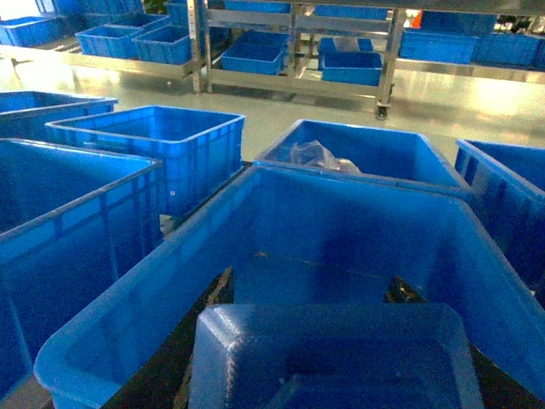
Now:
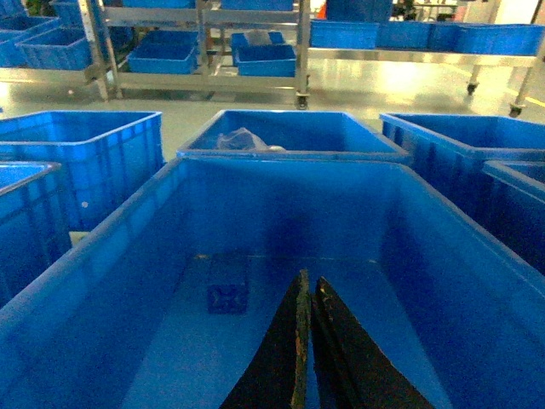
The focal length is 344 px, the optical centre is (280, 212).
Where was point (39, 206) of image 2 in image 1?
[142, 194]
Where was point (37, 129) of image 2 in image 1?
[142, 120]
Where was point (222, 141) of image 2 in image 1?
[295, 150]
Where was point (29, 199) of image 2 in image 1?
[136, 188]
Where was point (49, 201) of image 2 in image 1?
[150, 190]
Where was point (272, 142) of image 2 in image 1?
[341, 155]
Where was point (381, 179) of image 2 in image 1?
[438, 211]
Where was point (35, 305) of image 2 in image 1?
[144, 278]
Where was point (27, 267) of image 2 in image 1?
[127, 241]
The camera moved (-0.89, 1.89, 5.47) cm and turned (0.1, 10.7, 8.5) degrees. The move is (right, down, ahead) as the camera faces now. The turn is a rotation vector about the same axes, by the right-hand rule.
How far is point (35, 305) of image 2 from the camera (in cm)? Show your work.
In image 1: (144, 278)
Lens distortion: small
With the camera's turn undone = (144, 278) rotated by (-0.1, -10.7, -8.5) degrees = (76, 311)
Disparity in x = 76 - 35 = 41 px
Pixels from centre = 76 - 280 = -204 px
Depth = (focal length × move right - pixels from centre × move ahead) / disparity = (344 × (-0.89) - (-204) × 5.47) / 41 = (-306.16 - (-1115.88)) / 41 = 809.72 / 41 = 19.7 cm
